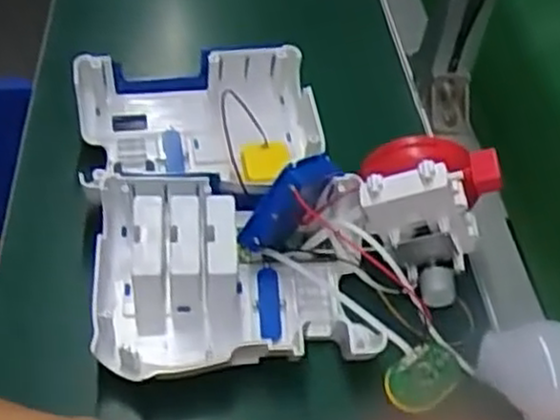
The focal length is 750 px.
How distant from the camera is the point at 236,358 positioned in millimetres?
468

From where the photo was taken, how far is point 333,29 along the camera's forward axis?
126.9cm

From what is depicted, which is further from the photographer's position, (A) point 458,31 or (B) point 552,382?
(A) point 458,31

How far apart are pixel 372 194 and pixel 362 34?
782mm

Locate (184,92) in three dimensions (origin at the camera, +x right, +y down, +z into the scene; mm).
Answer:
(-79, -97, 622)

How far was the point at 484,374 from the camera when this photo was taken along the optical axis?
493 millimetres

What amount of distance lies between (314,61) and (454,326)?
871 mm

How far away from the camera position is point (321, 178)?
0.513 metres

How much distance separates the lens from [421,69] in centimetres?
67.0

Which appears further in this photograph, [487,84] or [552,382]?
[487,84]

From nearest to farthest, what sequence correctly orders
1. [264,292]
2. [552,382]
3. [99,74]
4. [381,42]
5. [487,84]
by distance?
[552,382], [264,292], [99,74], [487,84], [381,42]

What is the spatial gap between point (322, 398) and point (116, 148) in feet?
0.826

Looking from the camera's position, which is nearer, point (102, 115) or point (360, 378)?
point (360, 378)

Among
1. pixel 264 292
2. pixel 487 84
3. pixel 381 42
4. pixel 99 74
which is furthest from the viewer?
pixel 381 42

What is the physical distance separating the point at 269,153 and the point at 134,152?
10.5 cm

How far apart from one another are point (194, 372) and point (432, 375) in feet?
0.509

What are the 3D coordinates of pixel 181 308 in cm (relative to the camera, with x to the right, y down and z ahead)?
(-6.6, 6.6, 50.5)

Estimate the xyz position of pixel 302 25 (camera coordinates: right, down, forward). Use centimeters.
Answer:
(4.0, -31.9, 130.4)

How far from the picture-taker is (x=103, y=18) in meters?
1.652

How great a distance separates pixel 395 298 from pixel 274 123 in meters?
0.195

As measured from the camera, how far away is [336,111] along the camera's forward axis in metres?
1.386

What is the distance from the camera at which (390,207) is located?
50.7 centimetres

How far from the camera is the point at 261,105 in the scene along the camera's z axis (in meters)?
0.633
